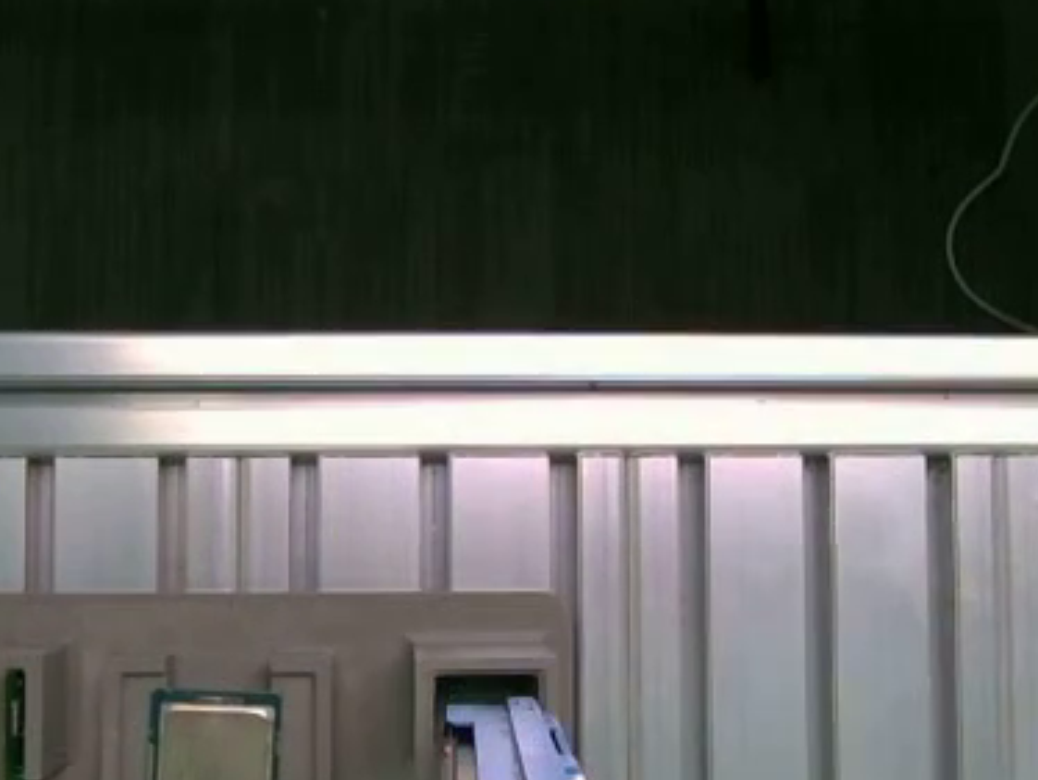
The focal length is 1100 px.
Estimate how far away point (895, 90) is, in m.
1.188
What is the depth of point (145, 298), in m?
1.131
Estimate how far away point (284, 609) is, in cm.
32.4
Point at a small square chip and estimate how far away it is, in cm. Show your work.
Position in the image: (217, 739)
Edges: (152, 755), (277, 759)
Span in the image = sqrt((277 - 152)^2 + (759 - 755)^2) = 125 px
Actual span ≈ 3.5 cm
Distance = focal length * actual span / span in the image = 1100 * 3.5 / 125 = 30.8 cm
